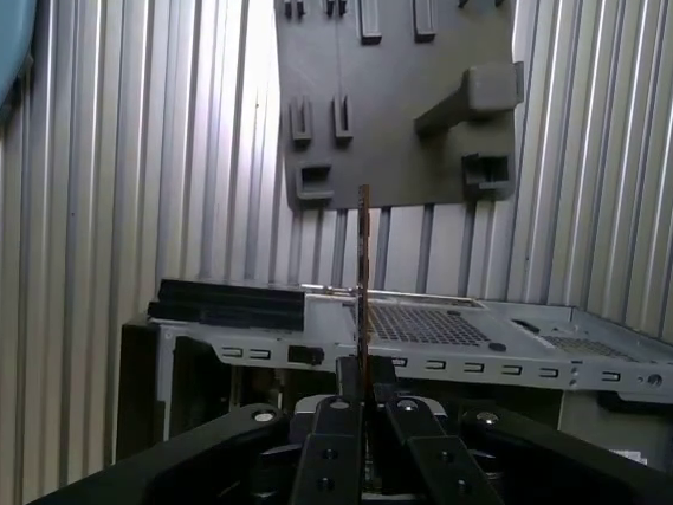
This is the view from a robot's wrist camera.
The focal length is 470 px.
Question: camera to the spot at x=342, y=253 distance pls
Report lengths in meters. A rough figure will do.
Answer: Approximately 0.42 meters.

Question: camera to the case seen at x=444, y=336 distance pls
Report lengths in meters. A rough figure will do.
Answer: Approximately 0.29 meters.

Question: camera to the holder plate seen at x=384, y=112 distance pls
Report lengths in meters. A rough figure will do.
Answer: Approximately 0.41 meters.

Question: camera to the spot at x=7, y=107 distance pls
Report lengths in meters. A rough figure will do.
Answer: Approximately 0.37 meters.

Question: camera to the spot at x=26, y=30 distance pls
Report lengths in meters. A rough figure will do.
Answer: Approximately 0.35 meters.

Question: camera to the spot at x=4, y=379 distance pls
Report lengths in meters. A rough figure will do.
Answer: Approximately 0.41 meters.

